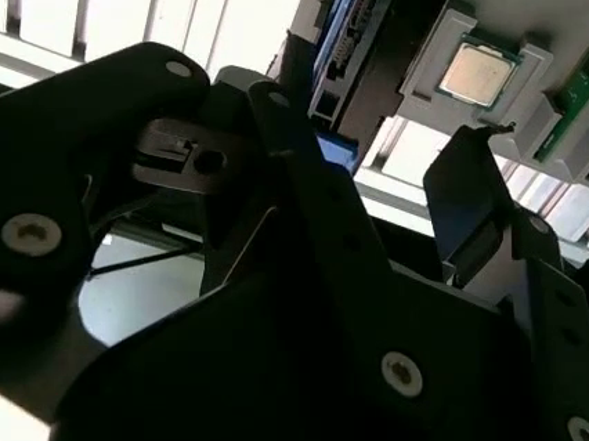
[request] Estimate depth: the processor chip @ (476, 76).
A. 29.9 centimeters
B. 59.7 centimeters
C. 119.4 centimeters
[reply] A
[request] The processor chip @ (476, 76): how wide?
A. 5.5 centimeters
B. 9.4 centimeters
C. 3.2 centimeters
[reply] C
